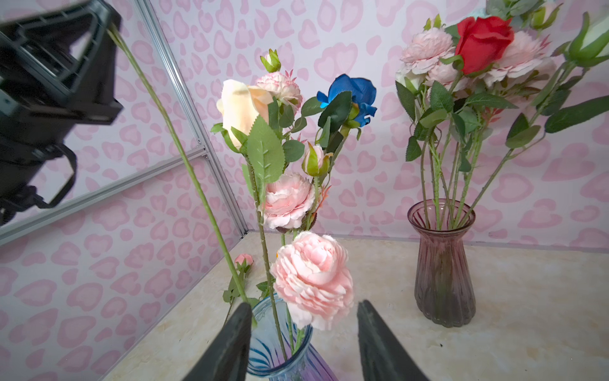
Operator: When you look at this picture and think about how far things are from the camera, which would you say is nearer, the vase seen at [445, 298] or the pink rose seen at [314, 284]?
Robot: pink rose
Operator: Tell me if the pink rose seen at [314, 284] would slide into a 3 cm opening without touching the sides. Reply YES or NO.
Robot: NO
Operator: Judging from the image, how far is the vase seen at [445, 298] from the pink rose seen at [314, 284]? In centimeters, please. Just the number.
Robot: 34.9
